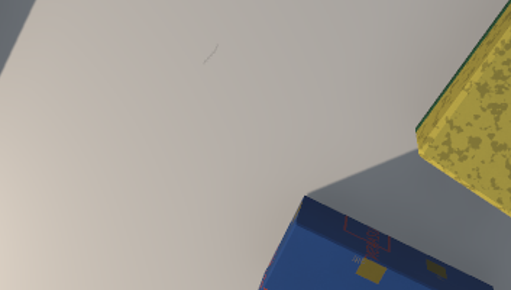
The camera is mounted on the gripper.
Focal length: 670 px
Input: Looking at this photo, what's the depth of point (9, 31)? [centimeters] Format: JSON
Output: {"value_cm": 29.7}
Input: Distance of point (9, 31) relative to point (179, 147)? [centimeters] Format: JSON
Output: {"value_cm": 8.3}
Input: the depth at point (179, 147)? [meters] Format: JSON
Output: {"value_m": 0.298}
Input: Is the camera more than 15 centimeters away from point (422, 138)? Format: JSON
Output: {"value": true}
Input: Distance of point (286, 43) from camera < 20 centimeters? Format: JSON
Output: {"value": false}
